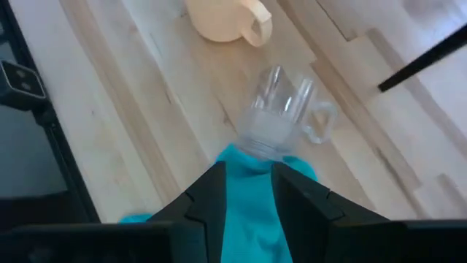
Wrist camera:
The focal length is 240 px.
Which way does the teal cloth at (255, 244) have to go in the picture to reach the cup? Up or down? Up.
As seen in the picture, which way should the gripper move horizontally to close the gap between itself and the cup? Left.
Would a 40 cm advance of the gripper push its fingertips past the spot where they're even with the cup? (Y/N) Y.
Which way do you shift the gripper sideways to narrow the gap between it and the teal cloth at (255, 244)? Right.
